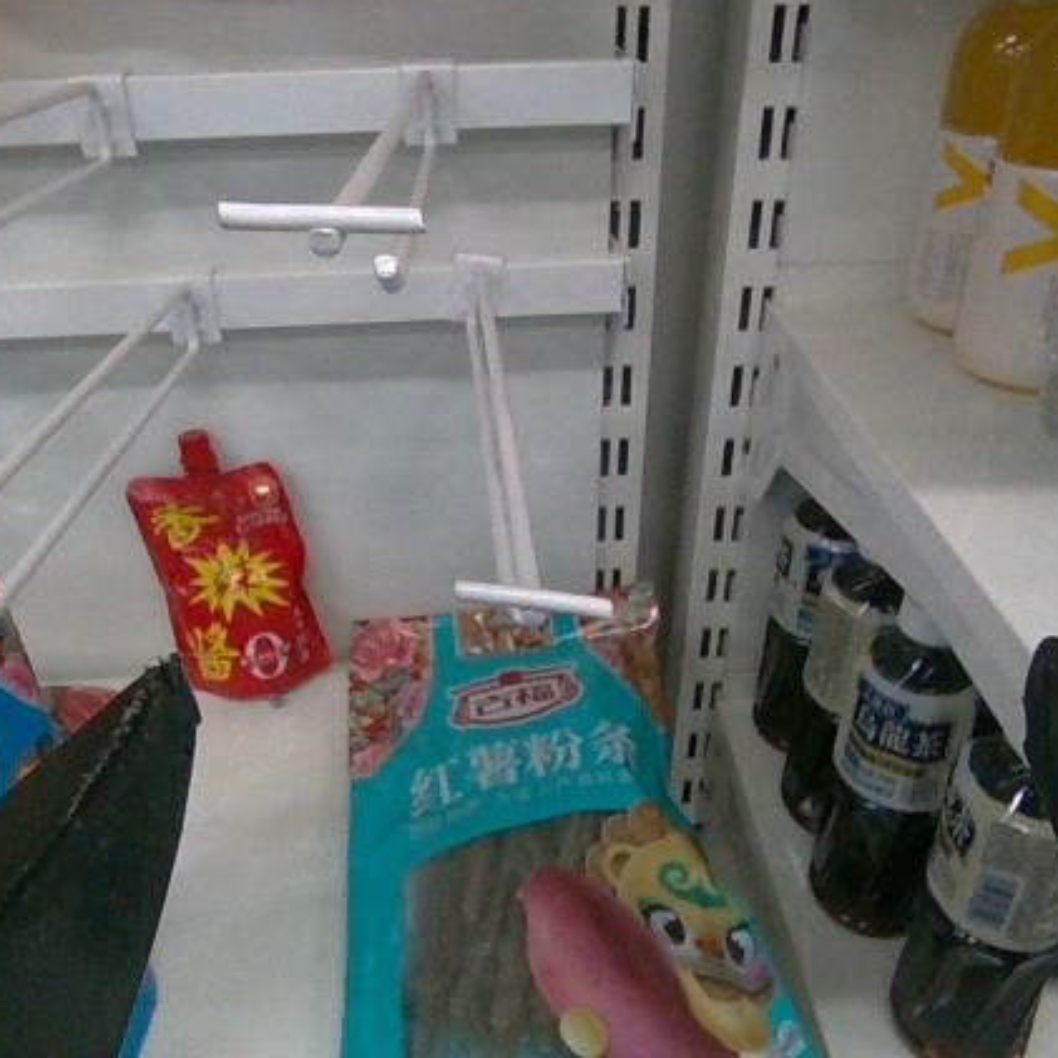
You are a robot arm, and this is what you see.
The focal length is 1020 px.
Pulling the red pouch at (227, 579) to centre it in the picture: is the leading edge its right or left side?

right

If a level laser beam moves downward across the image from its top, which of the red pouch at (227, 579) or the upright post at (737, 355) does it cross first?

the upright post

Turning the picture 90 degrees clockwise into portrait, which half would hold the red pouch at (227, 579), the top or bottom?

top

